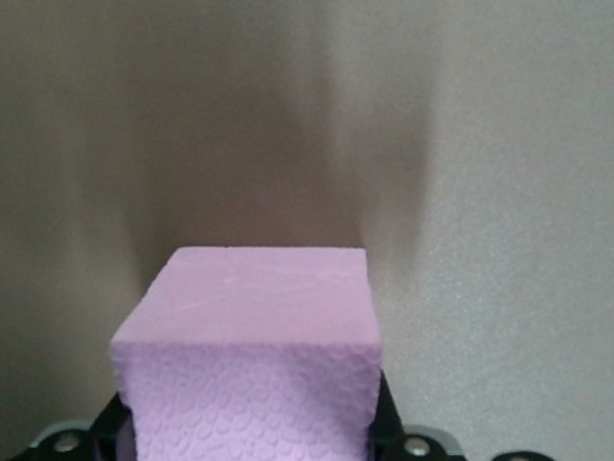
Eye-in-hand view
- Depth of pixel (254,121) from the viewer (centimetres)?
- around 16.7 centimetres
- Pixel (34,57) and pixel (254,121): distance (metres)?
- around 0.070 metres
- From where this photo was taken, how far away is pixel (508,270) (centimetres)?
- around 17.6 centimetres
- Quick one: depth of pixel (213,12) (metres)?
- around 0.158 metres
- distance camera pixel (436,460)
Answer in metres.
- around 0.113 metres
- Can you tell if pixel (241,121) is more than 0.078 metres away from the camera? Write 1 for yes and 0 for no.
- 1
